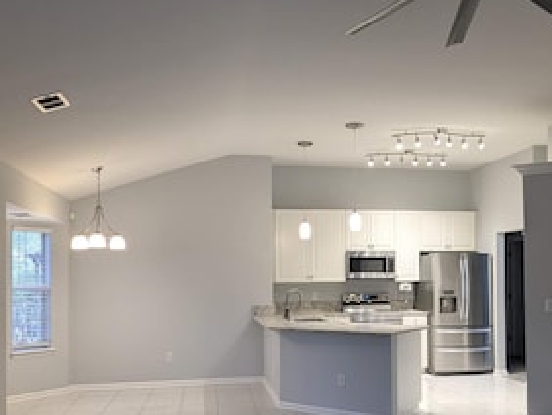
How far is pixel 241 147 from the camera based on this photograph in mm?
7774

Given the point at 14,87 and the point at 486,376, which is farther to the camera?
the point at 486,376

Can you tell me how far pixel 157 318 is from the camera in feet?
26.2

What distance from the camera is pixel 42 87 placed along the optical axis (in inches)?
161

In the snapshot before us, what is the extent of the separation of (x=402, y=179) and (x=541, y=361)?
419 centimetres

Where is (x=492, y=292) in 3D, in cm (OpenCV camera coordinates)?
(294, 116, 830)

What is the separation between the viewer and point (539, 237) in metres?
5.47

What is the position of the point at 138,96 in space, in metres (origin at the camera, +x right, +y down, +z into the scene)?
(-0.97, -0.77, 4.73)

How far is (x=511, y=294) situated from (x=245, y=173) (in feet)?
12.9

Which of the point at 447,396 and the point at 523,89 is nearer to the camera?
the point at 523,89

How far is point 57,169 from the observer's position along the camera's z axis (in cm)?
633

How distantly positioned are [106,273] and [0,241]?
271cm

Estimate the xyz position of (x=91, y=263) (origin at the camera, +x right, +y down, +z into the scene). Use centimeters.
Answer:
(-227, 72, 805)

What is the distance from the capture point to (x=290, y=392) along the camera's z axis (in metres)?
6.32

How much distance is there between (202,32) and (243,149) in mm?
4192

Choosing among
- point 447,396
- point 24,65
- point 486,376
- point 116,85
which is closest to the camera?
point 24,65

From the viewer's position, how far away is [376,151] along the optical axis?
7773mm

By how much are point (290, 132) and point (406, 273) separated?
2.96 m

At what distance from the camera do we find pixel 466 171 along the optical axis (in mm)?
9230

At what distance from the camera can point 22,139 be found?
5038mm

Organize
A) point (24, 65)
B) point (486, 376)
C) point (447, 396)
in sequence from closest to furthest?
point (24, 65), point (447, 396), point (486, 376)

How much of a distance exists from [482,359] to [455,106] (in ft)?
13.0

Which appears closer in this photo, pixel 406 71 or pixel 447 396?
pixel 406 71
